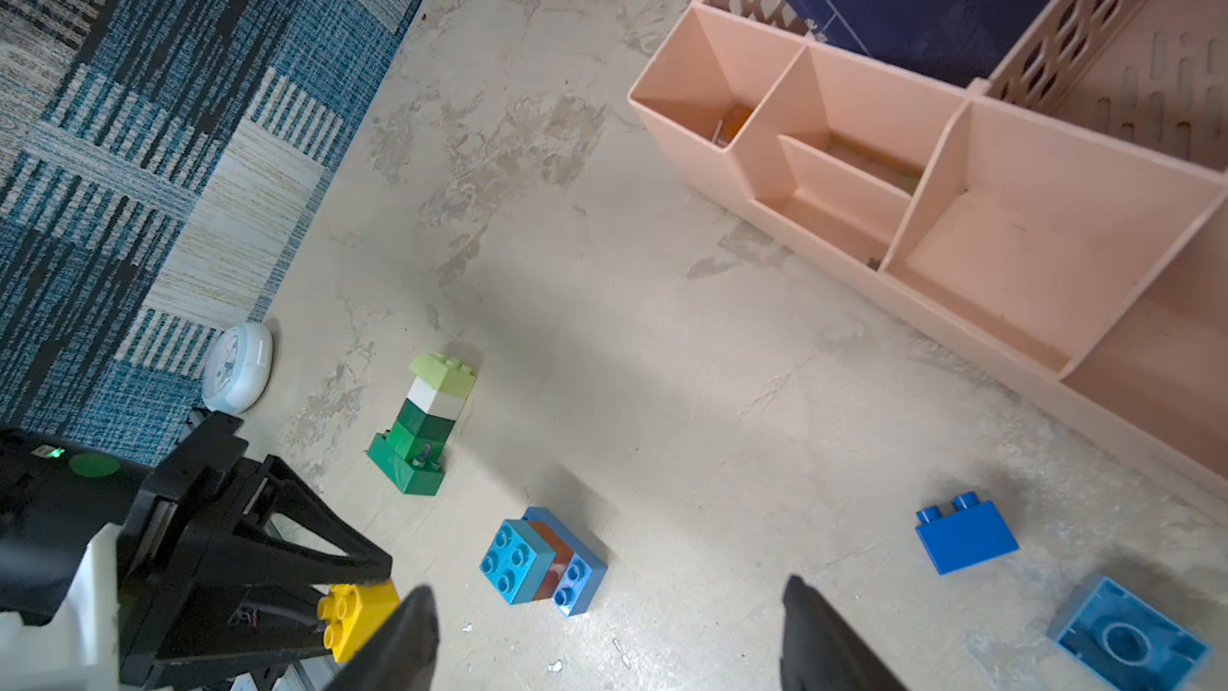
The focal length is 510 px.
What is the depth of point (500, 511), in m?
0.378
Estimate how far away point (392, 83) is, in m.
0.672
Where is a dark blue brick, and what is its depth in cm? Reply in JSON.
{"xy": [966, 534], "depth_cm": 21.4}
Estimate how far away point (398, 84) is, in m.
0.663
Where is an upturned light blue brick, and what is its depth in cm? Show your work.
Position in the image: (1130, 644)
Opposite edges: (1097, 676), (1152, 606)
Size in the image = sqrt((1152 - 1097)^2 + (676 - 606)^2) = 89 px
Actual size: about 3.2 cm
Depth = focal length * actual size / size in the image = 510 * 3.2 / 89 = 18.3 cm
